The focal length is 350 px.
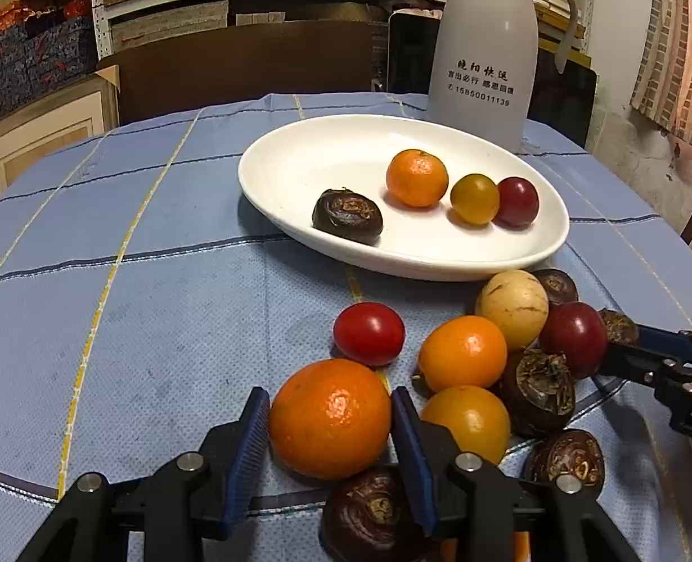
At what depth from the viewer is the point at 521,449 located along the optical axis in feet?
0.426

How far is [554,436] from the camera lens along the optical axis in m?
0.117

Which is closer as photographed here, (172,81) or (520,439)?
(520,439)

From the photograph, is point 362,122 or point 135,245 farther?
point 362,122

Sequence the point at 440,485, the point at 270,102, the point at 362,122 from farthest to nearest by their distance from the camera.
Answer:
1. the point at 270,102
2. the point at 362,122
3. the point at 440,485

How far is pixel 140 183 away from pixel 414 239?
0.887 feet

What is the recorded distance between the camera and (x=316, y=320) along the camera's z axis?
0.588 feet

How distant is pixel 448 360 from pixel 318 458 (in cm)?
6.7

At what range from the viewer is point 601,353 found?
138 mm

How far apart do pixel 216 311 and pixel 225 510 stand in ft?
0.433

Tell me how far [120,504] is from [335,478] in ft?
0.228

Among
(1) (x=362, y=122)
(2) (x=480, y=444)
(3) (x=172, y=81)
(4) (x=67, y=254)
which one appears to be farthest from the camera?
(3) (x=172, y=81)

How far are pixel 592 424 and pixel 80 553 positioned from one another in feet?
0.689

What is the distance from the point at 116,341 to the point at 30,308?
0.321 feet

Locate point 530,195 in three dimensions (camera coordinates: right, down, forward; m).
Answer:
(0.139, -0.067, 0.230)

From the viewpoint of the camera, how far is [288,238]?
230 mm

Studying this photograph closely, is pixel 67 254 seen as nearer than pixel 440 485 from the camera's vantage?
No

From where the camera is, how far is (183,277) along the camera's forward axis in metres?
0.198

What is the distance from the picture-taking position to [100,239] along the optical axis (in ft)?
0.745

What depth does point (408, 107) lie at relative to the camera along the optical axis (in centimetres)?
51.0

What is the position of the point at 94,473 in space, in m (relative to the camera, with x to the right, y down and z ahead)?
(-0.063, 0.047, 0.059)

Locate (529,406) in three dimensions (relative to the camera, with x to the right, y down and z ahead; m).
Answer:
(0.079, 0.051, 0.126)

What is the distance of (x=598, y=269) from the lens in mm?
236
